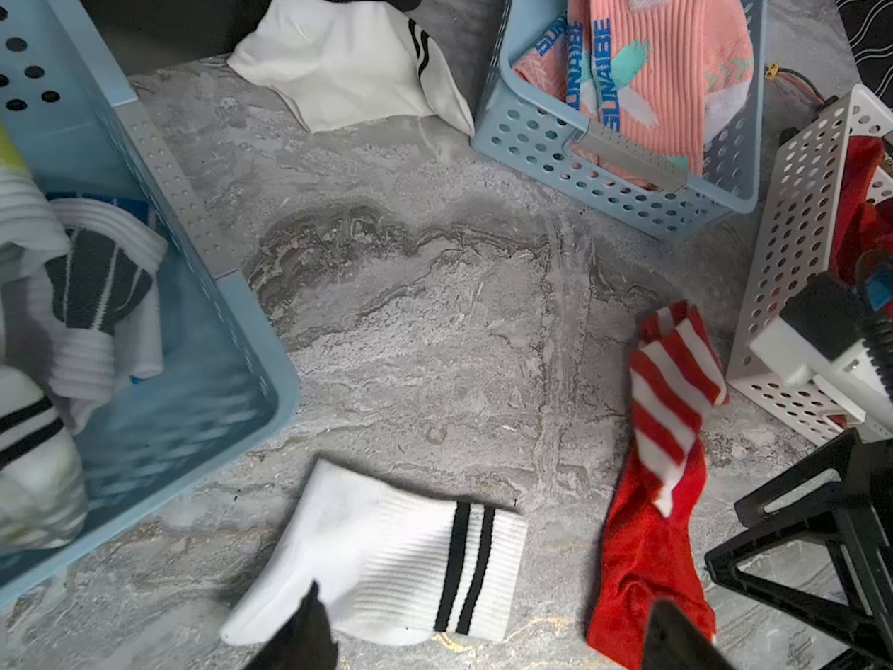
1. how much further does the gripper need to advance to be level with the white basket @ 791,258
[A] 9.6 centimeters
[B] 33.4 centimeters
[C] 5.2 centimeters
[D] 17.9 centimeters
B
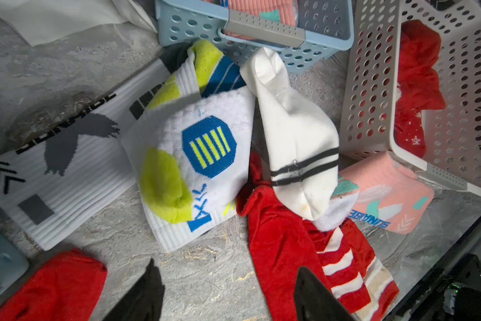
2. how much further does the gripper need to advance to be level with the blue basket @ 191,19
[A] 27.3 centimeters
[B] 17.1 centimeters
B
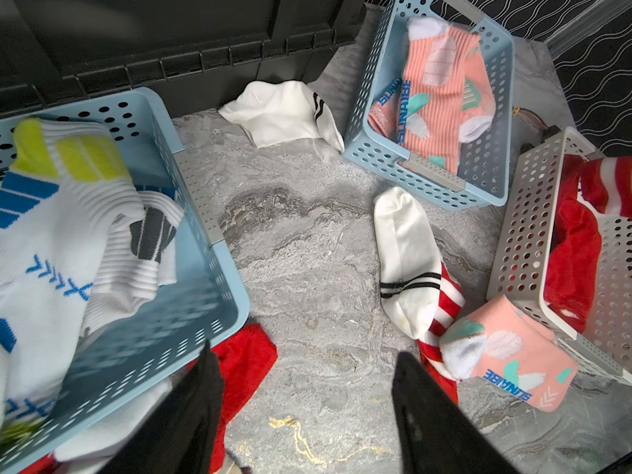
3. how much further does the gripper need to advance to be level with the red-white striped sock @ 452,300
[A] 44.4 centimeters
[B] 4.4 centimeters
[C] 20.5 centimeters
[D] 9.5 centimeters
C
